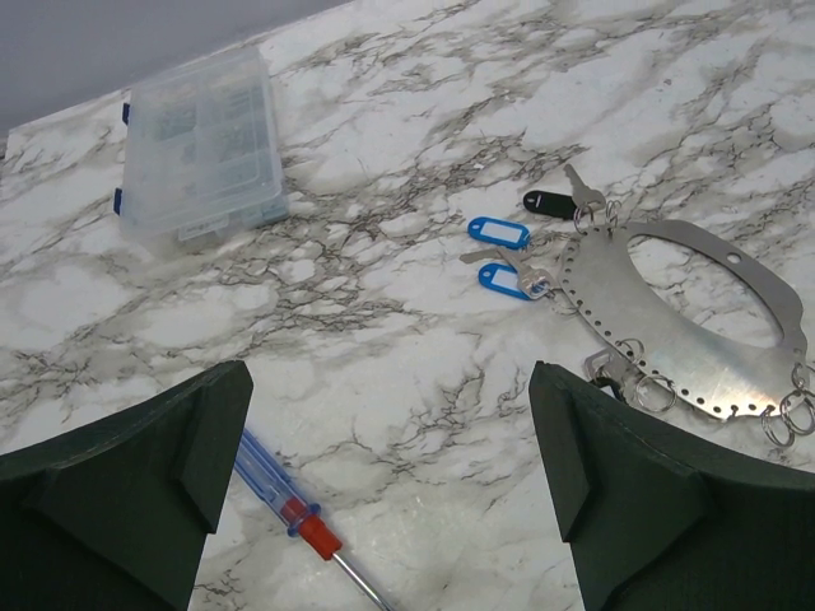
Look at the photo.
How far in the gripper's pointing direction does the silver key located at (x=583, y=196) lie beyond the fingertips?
around 23.7 centimeters
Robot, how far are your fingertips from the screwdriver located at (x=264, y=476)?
around 20.2 centimeters
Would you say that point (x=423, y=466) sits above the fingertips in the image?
no
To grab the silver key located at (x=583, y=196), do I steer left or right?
right
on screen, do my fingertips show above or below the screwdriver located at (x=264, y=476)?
above
